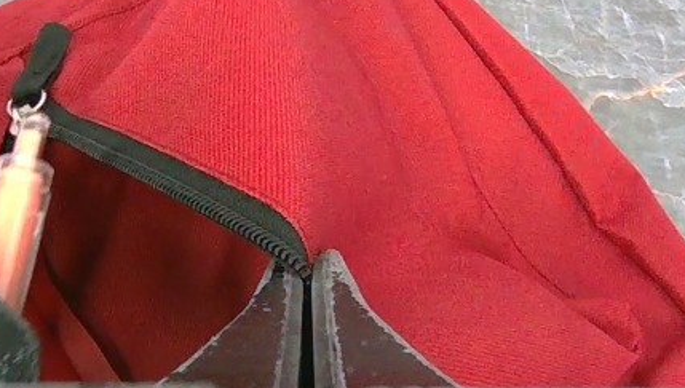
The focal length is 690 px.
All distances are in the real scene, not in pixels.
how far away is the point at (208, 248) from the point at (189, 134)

About 0.082 m.

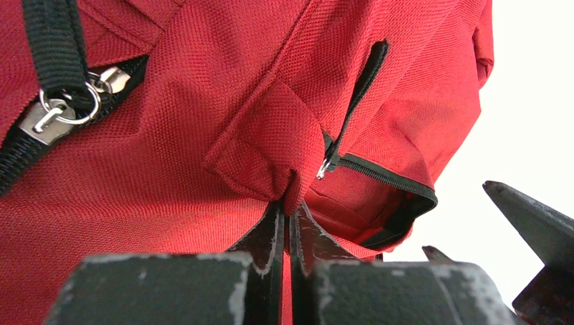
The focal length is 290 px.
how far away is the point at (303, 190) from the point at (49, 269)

About 0.108 m.

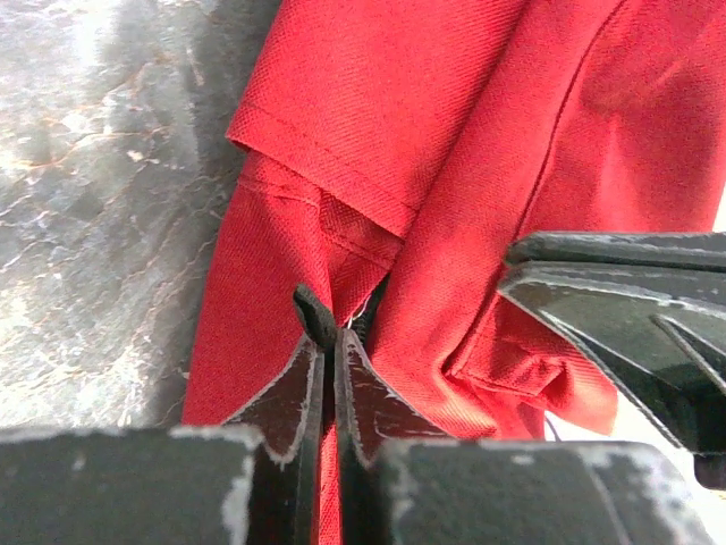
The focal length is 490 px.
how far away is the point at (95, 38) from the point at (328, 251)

About 0.084 m.

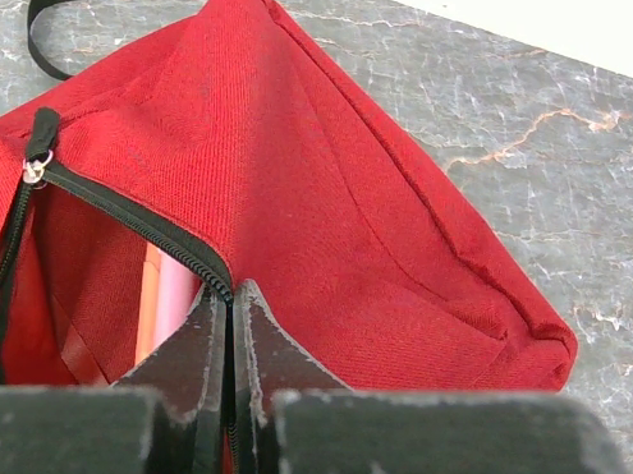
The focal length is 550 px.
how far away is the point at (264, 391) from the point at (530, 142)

About 0.443 m.

